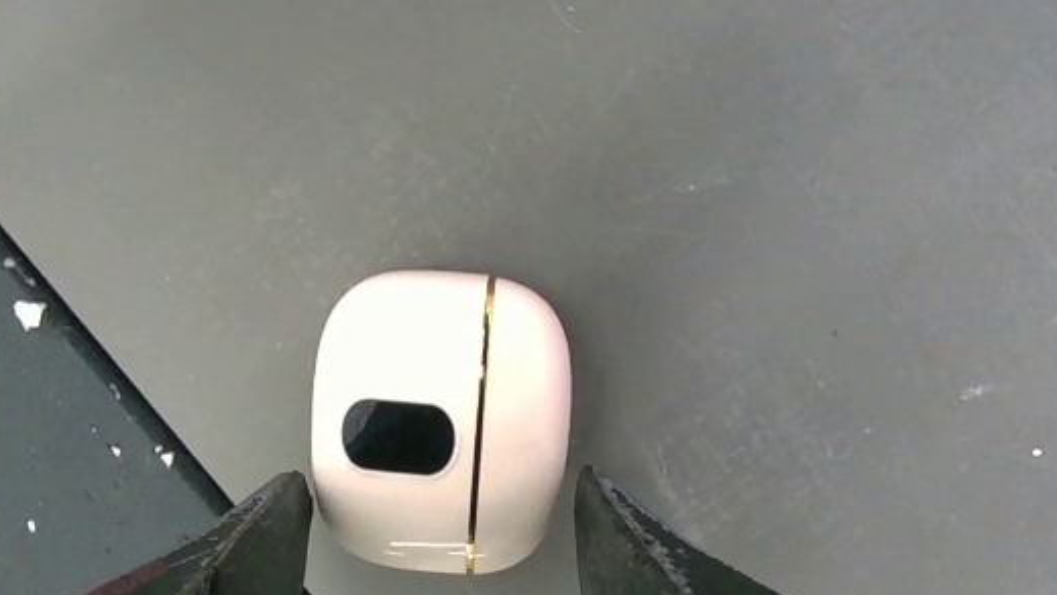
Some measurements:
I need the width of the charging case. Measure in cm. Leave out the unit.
4.4
